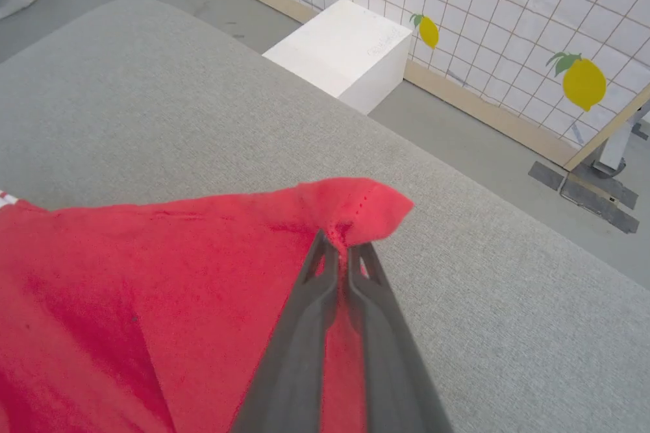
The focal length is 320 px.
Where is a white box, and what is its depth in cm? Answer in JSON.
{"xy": [343, 51], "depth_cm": 74.1}
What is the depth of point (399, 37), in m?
0.76
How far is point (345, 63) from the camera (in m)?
0.72
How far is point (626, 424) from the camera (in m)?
0.22
